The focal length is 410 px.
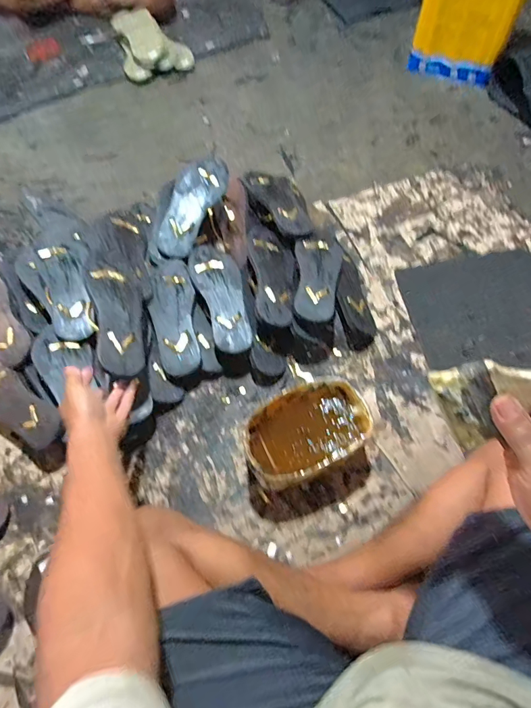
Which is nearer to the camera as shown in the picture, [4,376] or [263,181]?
[4,376]

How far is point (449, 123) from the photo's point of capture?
106.9 centimetres

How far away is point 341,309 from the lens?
77.4 centimetres

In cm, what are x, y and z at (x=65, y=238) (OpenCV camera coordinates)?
(-38.5, -22.3, 78.7)

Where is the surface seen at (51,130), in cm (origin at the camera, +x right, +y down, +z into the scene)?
(-58.5, -61.1, 112.0)

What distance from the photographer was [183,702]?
0.366m

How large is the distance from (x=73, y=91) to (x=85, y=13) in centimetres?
34.6

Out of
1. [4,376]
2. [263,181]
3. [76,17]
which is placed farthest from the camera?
[76,17]

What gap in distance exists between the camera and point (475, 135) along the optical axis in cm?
103.1

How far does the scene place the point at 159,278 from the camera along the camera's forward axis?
0.790m

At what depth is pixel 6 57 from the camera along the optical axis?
1.278 meters

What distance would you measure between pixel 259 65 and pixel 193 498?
1.238 m

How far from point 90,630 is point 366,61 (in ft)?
4.882

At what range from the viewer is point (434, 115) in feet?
3.594

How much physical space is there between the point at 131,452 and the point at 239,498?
0.660ft

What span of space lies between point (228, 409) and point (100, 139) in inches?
33.20

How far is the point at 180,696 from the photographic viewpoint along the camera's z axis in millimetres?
368

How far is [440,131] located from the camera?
1.060 metres

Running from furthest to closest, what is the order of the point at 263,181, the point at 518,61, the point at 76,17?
the point at 76,17, the point at 518,61, the point at 263,181

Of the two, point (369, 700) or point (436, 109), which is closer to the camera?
point (369, 700)

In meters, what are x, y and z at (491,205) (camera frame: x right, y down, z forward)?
(0.504, -0.331, 0.913)

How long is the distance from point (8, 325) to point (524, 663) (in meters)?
0.869
